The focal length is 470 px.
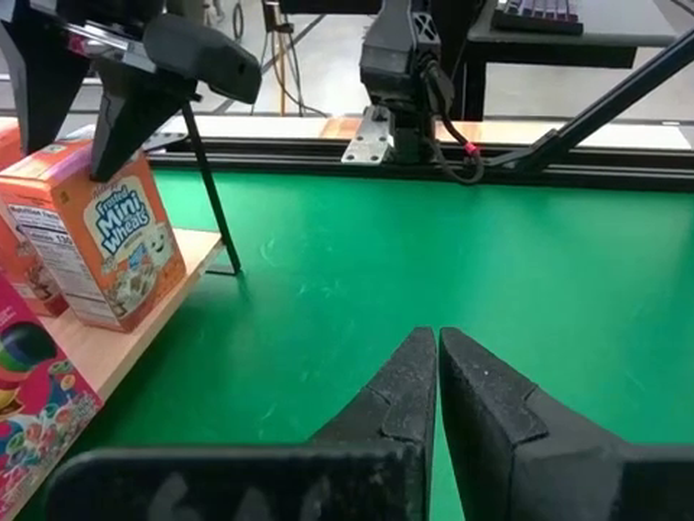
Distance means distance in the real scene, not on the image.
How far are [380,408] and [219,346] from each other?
1.125 ft

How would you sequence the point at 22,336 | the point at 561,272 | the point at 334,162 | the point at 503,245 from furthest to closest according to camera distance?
the point at 334,162 → the point at 503,245 → the point at 561,272 → the point at 22,336

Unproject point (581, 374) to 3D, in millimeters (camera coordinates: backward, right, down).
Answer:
(-326, 172, 83)

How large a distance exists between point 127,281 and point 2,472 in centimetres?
13.0

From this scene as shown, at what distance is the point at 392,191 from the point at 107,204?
1.026 feet

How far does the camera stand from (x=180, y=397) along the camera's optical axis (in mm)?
354

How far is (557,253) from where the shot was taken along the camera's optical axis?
43.1 cm

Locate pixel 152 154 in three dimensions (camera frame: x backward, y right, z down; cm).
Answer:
(-64.9, -25.6, -14.1)

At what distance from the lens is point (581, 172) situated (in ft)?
1.663

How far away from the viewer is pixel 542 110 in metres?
2.429

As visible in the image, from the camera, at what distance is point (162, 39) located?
0.239 metres

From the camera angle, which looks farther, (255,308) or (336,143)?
(336,143)

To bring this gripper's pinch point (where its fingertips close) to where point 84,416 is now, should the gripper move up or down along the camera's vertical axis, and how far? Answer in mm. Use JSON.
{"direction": "down", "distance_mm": 71}

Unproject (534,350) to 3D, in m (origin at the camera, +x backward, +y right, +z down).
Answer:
(-0.347, 0.144, 0.070)

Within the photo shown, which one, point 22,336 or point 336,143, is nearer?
point 22,336

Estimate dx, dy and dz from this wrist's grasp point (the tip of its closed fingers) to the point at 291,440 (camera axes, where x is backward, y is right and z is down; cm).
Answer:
(-20.8, -5.8, 10.0)

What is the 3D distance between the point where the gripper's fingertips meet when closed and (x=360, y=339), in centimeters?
27.3

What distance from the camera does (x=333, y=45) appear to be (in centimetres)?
357.0

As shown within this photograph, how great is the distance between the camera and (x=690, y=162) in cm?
50.7

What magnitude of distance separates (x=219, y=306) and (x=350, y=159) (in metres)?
0.249

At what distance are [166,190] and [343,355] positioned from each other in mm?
351

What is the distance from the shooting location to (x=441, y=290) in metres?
0.410

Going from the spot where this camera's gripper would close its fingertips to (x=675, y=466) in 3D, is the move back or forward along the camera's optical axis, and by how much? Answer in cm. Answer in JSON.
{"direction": "back", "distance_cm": 7.5}

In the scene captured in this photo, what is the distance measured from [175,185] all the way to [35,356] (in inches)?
14.94

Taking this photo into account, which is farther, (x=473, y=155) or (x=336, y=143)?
(x=336, y=143)

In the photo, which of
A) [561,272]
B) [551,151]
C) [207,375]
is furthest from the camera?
[551,151]

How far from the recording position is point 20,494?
0.253 meters
